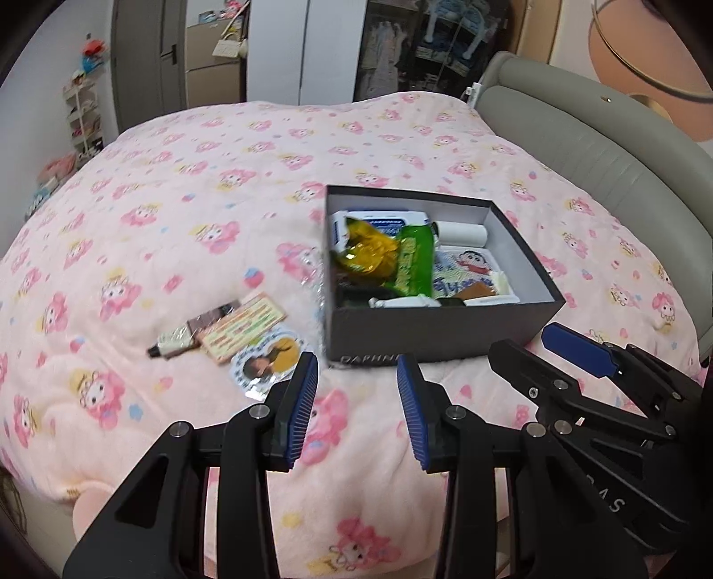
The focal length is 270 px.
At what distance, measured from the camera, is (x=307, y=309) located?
1.140ft

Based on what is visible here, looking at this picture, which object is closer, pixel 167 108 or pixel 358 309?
pixel 358 309

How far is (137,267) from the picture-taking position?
0.34 metres

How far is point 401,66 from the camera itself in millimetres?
1486

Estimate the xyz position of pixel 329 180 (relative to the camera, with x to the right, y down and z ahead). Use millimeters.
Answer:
(-55, -243, 570)

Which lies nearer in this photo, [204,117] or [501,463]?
[501,463]

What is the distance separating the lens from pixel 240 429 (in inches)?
2.71

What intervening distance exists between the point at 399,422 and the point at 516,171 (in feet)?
2.44

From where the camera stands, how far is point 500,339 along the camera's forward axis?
31.2 cm

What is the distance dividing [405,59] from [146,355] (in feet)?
7.28

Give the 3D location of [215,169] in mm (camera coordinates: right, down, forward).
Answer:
(-344, -298, 567)

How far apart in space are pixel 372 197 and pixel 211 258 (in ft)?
0.88

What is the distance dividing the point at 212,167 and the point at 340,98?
60.44 inches

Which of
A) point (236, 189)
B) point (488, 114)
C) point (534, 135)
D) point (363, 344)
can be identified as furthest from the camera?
point (488, 114)

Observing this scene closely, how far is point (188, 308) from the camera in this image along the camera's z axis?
12.60 inches

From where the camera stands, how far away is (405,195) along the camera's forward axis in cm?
41.1

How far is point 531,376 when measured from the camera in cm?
9.8

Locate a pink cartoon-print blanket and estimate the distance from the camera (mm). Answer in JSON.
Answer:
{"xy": [201, 214], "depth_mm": 452}
